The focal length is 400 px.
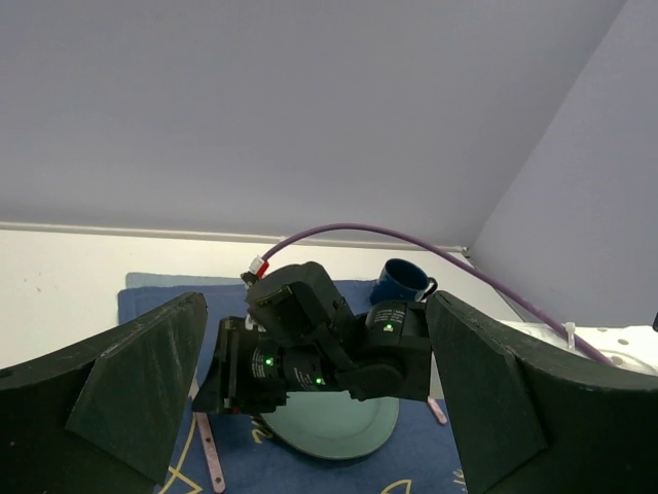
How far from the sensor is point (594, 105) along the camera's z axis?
83.4 cm

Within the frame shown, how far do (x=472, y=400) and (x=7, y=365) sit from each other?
1.778 ft

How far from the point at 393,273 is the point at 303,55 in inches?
16.21

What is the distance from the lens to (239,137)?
27.36 inches

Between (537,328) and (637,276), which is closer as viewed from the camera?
(537,328)

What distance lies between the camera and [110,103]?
0.59 m

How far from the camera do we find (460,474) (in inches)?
20.73

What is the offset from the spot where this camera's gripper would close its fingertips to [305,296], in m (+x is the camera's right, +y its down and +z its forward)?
(-0.016, 0.020, 0.181)

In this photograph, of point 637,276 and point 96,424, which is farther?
point 637,276

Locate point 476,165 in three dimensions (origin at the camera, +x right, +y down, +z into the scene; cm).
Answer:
(33.5, -20.3, 93.0)

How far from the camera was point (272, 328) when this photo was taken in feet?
1.14

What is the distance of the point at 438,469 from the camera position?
52.3 centimetres

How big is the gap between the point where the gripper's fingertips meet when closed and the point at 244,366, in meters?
0.29

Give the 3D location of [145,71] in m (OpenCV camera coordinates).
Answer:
(-0.273, -0.265, 0.583)

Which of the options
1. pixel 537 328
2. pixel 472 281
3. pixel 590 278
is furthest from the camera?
pixel 472 281

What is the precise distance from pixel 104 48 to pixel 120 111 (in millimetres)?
88

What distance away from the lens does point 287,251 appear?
81.9 cm

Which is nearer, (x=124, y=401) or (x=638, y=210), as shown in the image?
(x=124, y=401)

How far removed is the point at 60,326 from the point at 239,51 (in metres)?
0.46

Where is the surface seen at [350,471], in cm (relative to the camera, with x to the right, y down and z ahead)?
(2.2, 26.3, 48.1)

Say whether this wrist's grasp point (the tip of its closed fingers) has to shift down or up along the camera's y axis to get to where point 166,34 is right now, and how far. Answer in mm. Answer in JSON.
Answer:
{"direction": "up", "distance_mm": 324}

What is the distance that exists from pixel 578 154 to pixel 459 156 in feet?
0.83

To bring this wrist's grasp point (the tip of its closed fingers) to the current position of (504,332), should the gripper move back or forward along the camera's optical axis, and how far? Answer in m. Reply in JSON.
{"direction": "back", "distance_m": 0.050}

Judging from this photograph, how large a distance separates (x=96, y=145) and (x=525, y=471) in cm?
71.1

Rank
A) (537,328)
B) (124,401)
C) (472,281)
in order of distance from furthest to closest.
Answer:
(472,281) → (537,328) → (124,401)

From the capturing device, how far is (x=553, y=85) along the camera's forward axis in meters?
0.86

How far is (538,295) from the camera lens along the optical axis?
940mm
